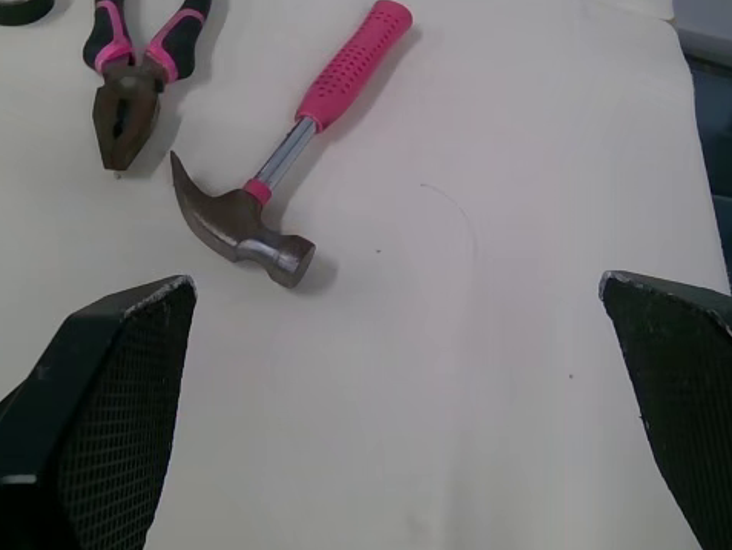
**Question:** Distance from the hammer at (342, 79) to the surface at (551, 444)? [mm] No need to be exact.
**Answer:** 182 mm

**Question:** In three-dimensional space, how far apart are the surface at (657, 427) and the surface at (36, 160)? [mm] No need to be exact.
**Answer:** 245 mm

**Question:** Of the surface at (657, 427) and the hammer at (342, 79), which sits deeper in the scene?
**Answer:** The hammer at (342, 79)

